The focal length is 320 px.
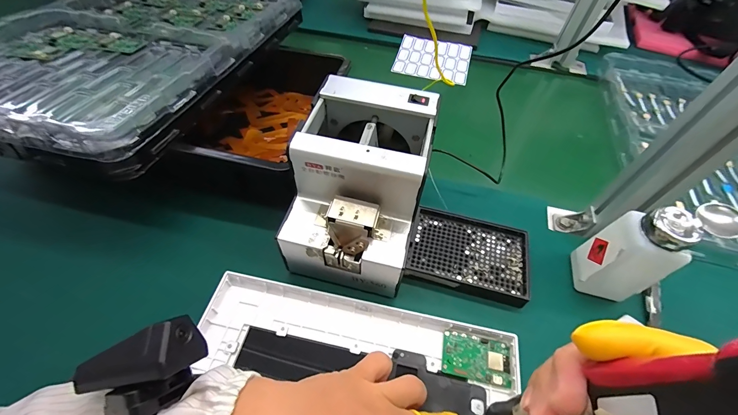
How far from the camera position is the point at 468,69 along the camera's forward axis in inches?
26.85

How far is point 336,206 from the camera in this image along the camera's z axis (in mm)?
298

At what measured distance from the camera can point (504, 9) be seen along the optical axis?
76.7 cm

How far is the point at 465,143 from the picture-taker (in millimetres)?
712

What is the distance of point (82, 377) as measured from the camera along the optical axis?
0.188 metres

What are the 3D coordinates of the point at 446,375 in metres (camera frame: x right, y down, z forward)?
(0.074, 0.160, 0.303)

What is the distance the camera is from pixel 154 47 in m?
0.481

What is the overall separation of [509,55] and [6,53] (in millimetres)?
892

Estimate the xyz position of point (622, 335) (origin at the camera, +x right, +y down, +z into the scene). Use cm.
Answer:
(10.6, 5.4, 13.3)

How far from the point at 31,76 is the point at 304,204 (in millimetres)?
424

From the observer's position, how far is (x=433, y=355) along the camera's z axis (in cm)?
31.2

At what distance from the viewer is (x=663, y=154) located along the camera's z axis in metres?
0.315

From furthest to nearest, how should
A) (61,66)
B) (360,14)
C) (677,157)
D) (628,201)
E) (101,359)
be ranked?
1. (360,14)
2. (61,66)
3. (628,201)
4. (677,157)
5. (101,359)

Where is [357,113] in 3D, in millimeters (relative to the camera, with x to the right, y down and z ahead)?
(-13, -102, 344)

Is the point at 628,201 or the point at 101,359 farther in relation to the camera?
the point at 628,201

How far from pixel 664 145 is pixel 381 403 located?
1.172 ft

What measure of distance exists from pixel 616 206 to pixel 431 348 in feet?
0.885

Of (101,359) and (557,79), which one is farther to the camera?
(557,79)

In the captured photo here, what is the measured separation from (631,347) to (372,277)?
0.721 feet

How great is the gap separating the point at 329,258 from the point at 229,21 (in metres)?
0.491

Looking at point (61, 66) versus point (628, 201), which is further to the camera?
point (61, 66)

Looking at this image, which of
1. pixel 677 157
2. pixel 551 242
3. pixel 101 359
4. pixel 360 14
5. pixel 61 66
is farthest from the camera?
pixel 360 14

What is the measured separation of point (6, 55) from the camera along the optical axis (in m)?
0.465
